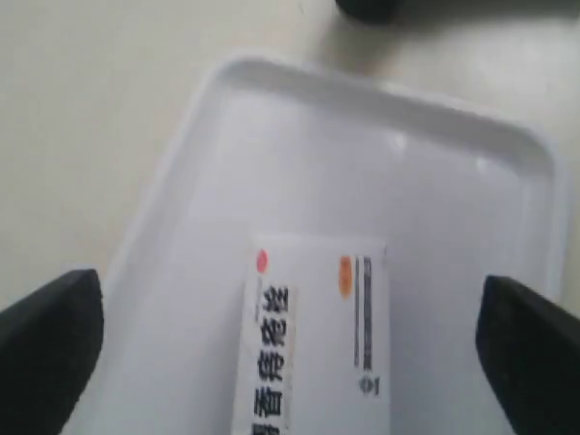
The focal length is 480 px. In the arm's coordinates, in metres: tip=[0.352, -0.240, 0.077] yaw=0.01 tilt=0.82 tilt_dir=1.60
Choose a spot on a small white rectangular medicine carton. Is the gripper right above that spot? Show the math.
Small white rectangular medicine carton: at (313, 338)
Going straight down, the gripper lands at: (299, 339)
Error right in the image ≈ 0.005 m
Error up in the image ≈ 0.001 m
Image right, in the arm's axes = (cos(yaw), sin(yaw)) = (cos(0.01), sin(0.01)) = (1.000, 0.010)
Image up, in the arm's axes = (-sin(yaw), cos(yaw)) = (-0.010, 1.000)
Move = error right × image right + error up × image up = 0.005 × (1.000, 0.010) + 0.001 × (-0.010, 1.000) = (0.005, 0.001) m
Goal = tip + move = (0.352, -0.240) + (0.005, 0.001) = (0.357, -0.239) m
Length of the move = √(0.005² + 0.001²) = 0.005 m
Lined up (within 0.02 m)? 0.005 < 0.02, so yes
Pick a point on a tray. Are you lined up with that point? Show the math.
Tray: at (527, 192)
Going straight down, the gripper lands at: (299, 339)
Error right in the image ≈ 0.111 m
Error up in the image ≈ 0.075 m
Image right, in the arm's axes = (cos(yaw), sin(yaw)) = (cos(0.01), sin(0.01)) = (1.000, 0.010)
Image up, in the arm's axes = (-sin(yaw), cos(yaw)) = (-0.010, 1.000)
Move = error right × image right + error up × image up = 0.111 × (1.000, 0.010) + 0.075 × (-0.010, 1.000) = (0.110, 0.076) m
Goal = tip + move = (0.352, -0.240) + (0.110, 0.076) = (0.462, -0.164) m
Length of the move = √(0.110² + 0.076²) = 0.134 m
Lined up (within 0.02 m)? 0.134 ≥ 0.02, so no
